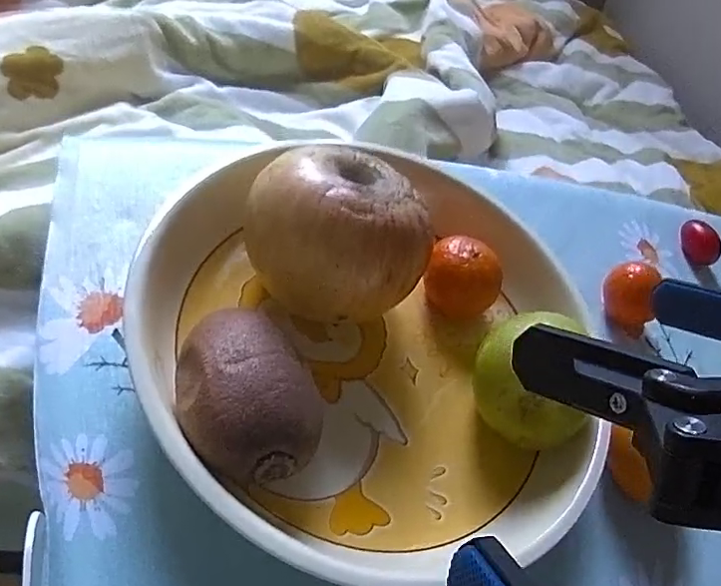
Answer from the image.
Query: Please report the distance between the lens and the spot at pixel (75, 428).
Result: 20.1 cm
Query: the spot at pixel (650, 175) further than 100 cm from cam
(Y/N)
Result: N
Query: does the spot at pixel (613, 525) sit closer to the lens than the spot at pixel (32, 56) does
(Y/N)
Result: Y
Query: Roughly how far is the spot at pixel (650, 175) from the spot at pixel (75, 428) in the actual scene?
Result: 77.3 cm
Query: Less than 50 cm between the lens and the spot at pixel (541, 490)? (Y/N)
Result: Y
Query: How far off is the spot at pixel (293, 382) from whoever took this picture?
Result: 19.3 cm
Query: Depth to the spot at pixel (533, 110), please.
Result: 85.5 cm
